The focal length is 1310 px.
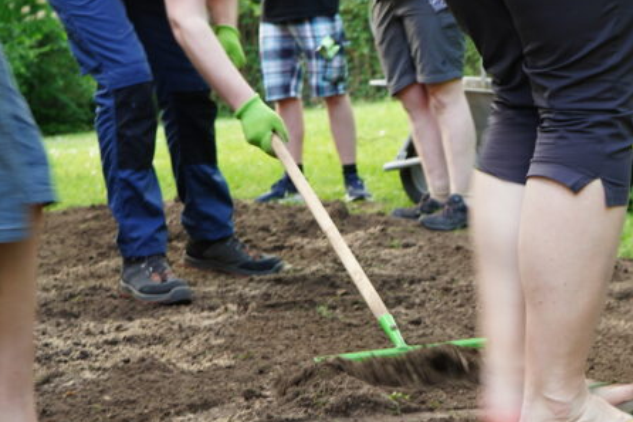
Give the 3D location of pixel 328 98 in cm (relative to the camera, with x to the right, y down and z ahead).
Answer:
(7, -63, 738)

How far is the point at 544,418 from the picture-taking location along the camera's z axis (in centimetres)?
241

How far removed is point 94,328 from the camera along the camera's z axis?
420 cm

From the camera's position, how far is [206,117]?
201 inches

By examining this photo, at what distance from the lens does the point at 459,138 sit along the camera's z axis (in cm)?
603

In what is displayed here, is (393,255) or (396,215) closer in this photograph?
(393,255)

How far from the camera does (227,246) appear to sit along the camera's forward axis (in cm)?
505

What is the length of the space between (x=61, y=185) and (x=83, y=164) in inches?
70.4

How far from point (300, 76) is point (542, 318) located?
214 inches

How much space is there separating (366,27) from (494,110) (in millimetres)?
17454

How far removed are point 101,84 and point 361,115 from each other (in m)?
10.2

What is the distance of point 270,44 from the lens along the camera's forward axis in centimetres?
757

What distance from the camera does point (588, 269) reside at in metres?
2.31

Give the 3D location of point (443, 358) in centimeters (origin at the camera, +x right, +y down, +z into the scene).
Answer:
(32, 38, 330)

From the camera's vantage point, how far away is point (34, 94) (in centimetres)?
2213

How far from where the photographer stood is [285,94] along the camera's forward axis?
7457 millimetres

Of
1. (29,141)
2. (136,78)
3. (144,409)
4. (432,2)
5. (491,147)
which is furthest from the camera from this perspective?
(432,2)

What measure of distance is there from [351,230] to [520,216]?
3.33 m

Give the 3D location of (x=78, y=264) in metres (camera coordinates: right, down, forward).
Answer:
(-0.97, 0.22, 5.44)

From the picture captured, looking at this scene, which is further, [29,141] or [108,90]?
[108,90]

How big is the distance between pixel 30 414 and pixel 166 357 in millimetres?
1442

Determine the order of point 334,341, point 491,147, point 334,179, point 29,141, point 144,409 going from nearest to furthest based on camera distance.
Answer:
point 29,141 → point 491,147 → point 144,409 → point 334,341 → point 334,179

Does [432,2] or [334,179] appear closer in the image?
[432,2]
